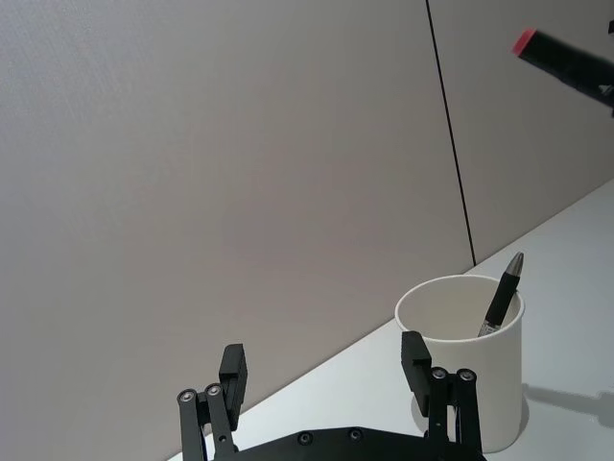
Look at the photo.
Camera distance of pixel x=459, y=357?
242 millimeters
Pixel x=497, y=378 is it farther from camera than pixel x=367, y=351? (yes/no)
no
Taking depth into account, what's the distance between pixel x=269, y=251 and pixel x=459, y=357?
205 millimeters
Need depth of pixel x=100, y=62 from the camera.
293 millimeters
I need the actual distance from pixel x=379, y=315 to pixel x=164, y=109, not the on-screen one.
327 millimeters
Distance from camera: which is greater, pixel x=164, y=109 or pixel x=379, y=315?
pixel x=379, y=315
What's the camera's distance to pixel x=269, y=251?
383 millimeters
